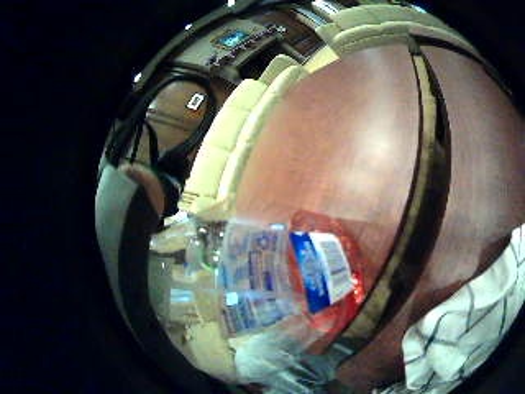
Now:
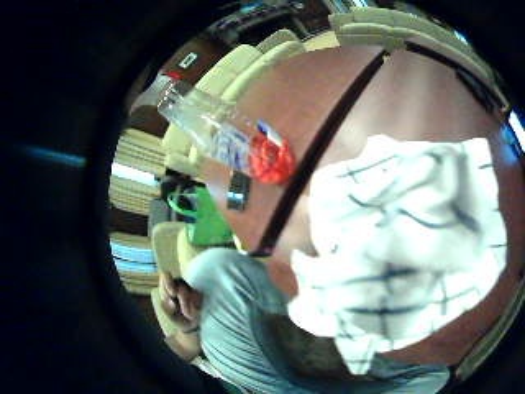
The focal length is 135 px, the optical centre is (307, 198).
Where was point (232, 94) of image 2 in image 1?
[249, 134]
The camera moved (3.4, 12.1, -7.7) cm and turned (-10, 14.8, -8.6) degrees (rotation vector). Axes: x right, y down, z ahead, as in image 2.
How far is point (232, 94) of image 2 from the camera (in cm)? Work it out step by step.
Same point in image 1: (249, 134)
Lens distortion: too large to triangulate
Depth by eye: about 78.6 cm
